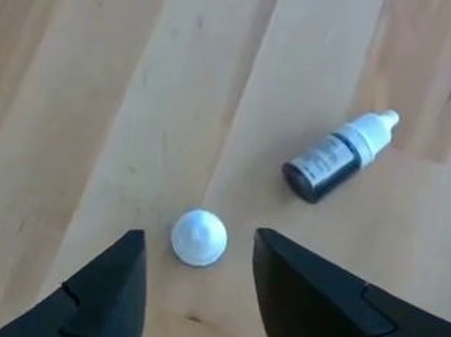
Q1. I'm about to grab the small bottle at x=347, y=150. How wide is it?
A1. Roughly 0.017 m.

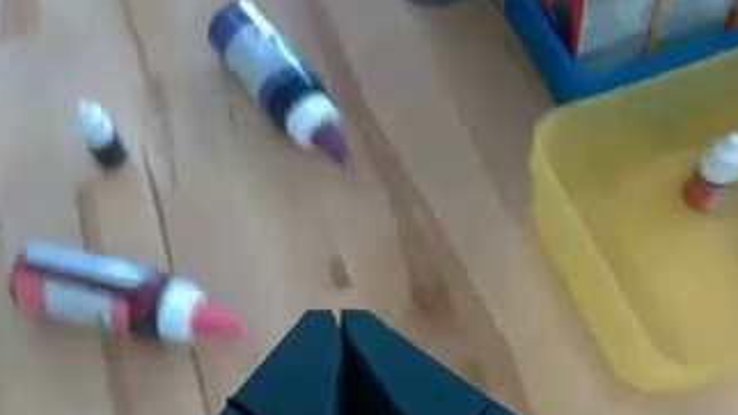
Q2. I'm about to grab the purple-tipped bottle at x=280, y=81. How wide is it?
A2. Roughly 0.032 m.

